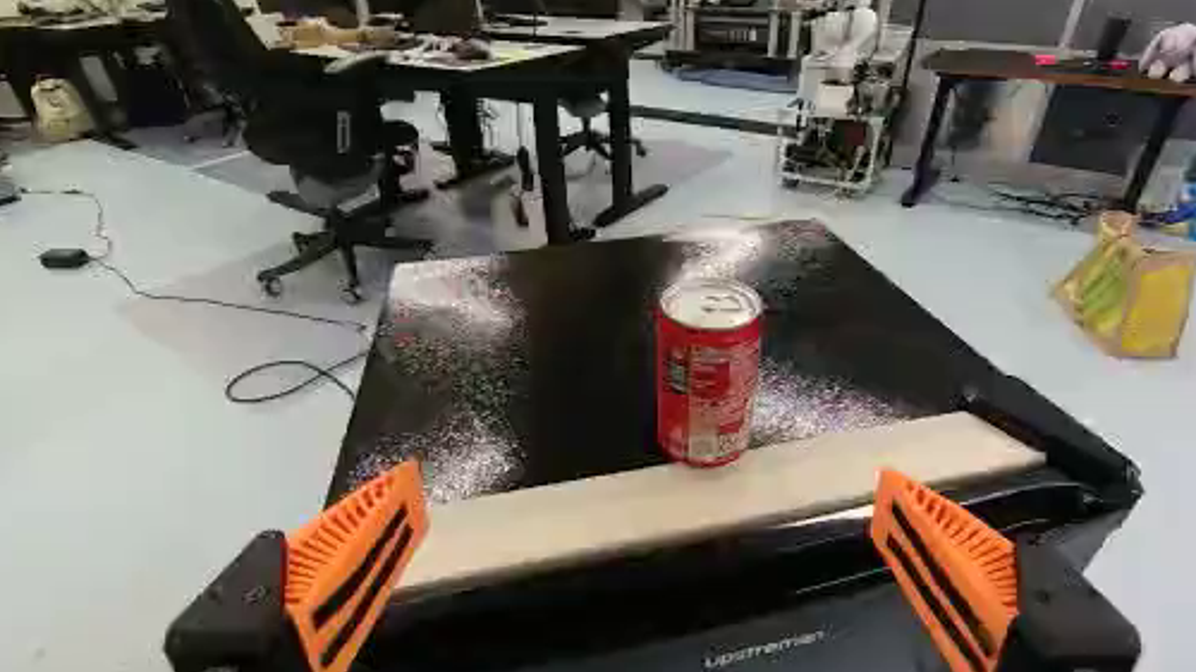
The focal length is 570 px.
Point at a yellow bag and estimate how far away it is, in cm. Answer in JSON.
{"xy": [1154, 304], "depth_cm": 174.1}
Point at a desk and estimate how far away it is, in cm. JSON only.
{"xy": [1008, 65], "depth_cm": 254.2}
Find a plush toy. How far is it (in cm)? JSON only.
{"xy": [1178, 53], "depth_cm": 221.1}
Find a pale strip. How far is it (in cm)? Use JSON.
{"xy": [553, 524], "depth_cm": 31.8}
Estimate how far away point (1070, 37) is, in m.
2.69
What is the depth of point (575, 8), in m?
2.69
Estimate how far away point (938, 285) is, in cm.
218.3
